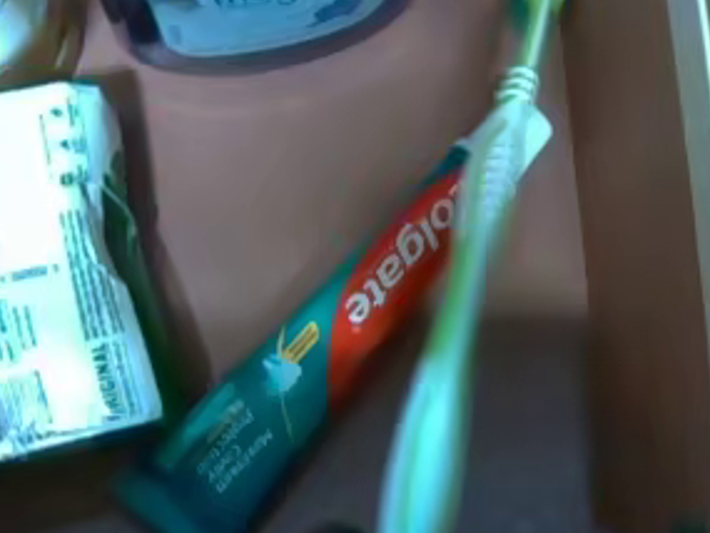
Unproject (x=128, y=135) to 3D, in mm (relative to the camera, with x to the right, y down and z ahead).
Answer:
(-60, -36, 236)

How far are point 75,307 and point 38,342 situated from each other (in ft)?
0.035

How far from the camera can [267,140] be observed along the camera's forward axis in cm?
23.5

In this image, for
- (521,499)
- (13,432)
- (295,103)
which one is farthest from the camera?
(295,103)

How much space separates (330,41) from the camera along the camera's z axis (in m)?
0.228

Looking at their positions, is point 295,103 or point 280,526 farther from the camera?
point 295,103

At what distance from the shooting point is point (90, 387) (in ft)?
0.637

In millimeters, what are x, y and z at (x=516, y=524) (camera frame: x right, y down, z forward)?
(44, 70, 214)

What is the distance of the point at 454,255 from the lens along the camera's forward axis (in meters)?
0.219

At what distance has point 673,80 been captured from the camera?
15.1 cm

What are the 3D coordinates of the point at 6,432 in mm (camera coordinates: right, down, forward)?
(-75, 37, 193)

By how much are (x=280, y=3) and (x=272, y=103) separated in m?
0.041

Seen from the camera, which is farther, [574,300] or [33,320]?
[574,300]

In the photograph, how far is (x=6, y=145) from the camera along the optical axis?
8.00 inches

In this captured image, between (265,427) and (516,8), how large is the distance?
14.1cm

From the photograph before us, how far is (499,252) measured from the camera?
22.7 cm

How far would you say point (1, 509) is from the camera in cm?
21.8

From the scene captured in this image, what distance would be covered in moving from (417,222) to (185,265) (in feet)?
0.211

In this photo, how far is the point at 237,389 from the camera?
0.210 metres

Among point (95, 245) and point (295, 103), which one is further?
point (295, 103)

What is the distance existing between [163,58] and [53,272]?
6.6 centimetres

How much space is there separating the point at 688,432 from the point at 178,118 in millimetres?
160

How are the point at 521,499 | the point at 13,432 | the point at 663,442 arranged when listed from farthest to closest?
the point at 521,499 → the point at 13,432 → the point at 663,442
